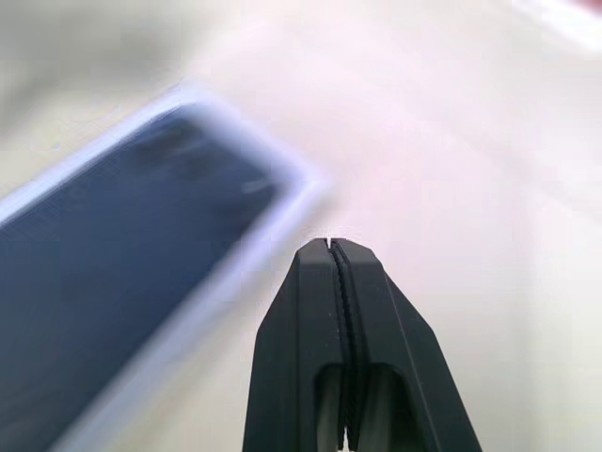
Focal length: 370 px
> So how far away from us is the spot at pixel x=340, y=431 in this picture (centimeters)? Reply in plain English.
Seen from the camera, the spot at pixel x=340, y=431 lies at a depth of 6.2cm.
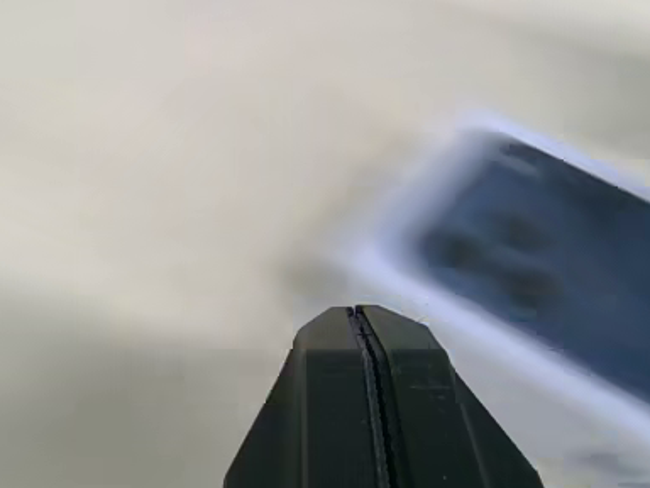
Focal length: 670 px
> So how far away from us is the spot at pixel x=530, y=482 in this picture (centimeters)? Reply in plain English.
Seen from the camera, the spot at pixel x=530, y=482 lies at a depth of 6.4cm.
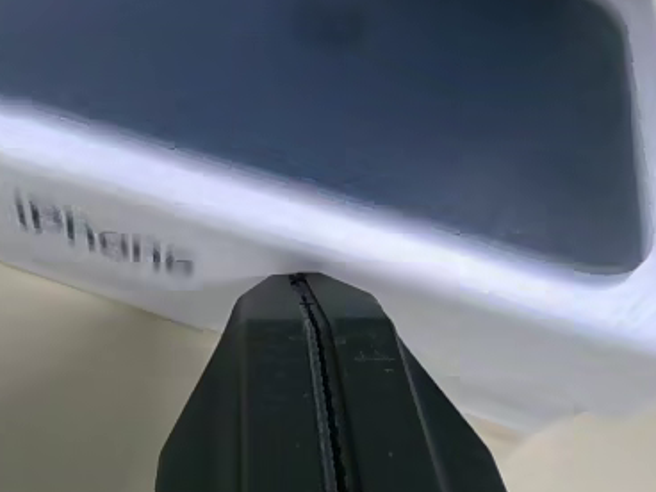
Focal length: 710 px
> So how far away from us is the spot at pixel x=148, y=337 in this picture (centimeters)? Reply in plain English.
Seen from the camera, the spot at pixel x=148, y=337 lies at a depth of 11.9cm.
